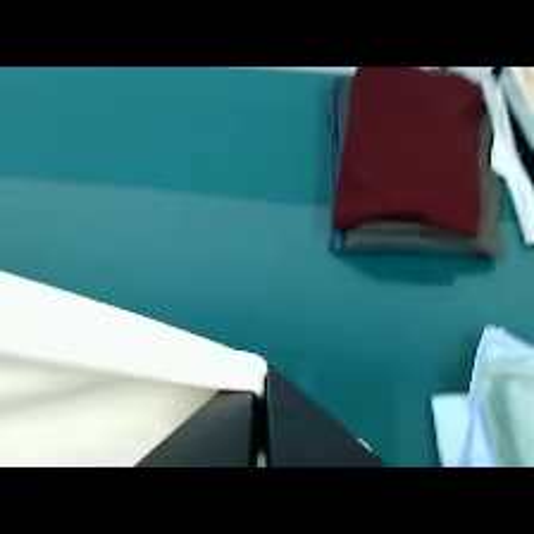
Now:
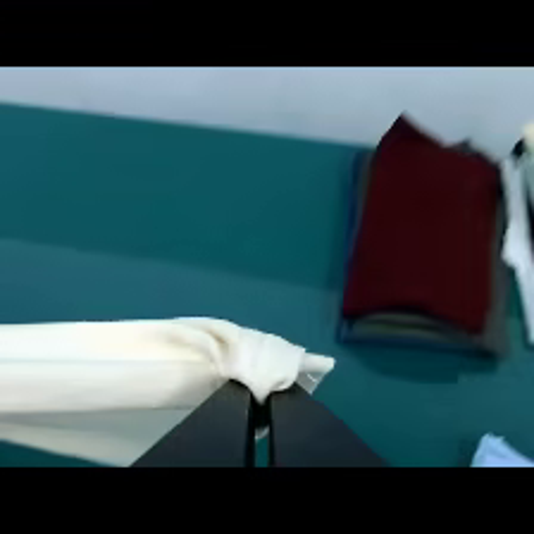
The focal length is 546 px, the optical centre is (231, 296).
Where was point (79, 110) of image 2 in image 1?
out of view
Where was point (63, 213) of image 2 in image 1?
[24, 138]
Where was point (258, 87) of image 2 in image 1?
out of view
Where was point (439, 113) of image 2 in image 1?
out of view
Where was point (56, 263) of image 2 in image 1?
[23, 192]
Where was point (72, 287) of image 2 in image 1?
[44, 215]
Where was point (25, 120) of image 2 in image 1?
out of view
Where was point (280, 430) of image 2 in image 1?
on the gripper
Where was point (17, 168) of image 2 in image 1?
out of view
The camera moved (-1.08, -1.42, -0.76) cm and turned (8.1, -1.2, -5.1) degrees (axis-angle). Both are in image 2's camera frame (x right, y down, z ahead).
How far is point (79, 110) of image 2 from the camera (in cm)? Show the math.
In image 1: out of view, so can't triangulate
Depth by eye ≈ 107.7 cm
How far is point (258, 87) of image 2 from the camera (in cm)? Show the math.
In image 1: out of view, so can't triangulate
Depth by eye ≈ 95.2 cm
